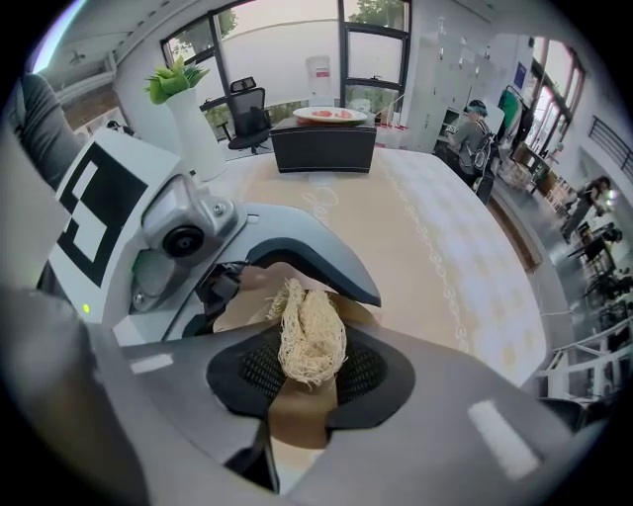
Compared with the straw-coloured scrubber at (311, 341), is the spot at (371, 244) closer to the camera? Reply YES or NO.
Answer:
NO
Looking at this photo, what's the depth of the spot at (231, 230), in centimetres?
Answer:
8.2 cm
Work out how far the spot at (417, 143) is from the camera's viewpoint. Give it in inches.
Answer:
61.5 in
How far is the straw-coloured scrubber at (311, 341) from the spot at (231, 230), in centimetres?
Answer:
8.2 cm
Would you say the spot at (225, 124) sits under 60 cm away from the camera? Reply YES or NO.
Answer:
NO
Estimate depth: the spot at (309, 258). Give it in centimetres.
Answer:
9.7 cm
